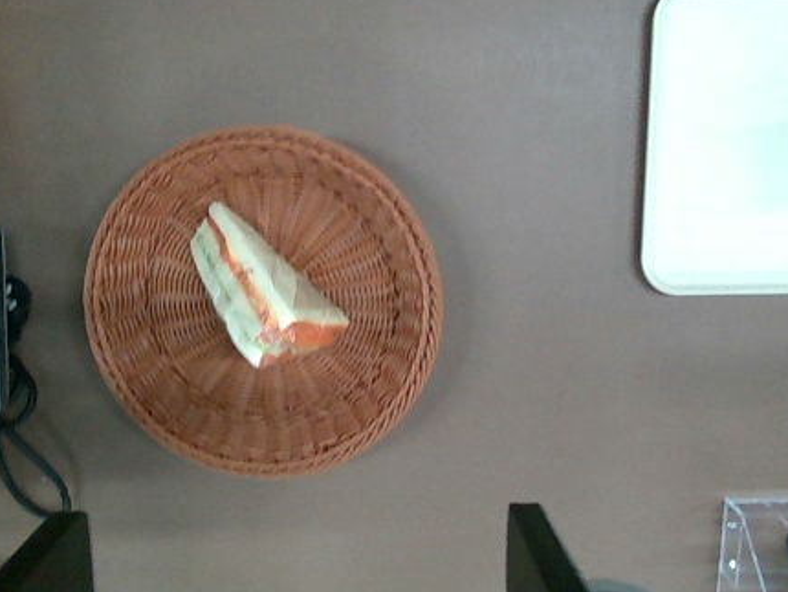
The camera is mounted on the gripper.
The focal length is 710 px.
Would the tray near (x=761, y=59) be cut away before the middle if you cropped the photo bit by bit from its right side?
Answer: yes
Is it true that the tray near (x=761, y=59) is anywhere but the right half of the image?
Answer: no
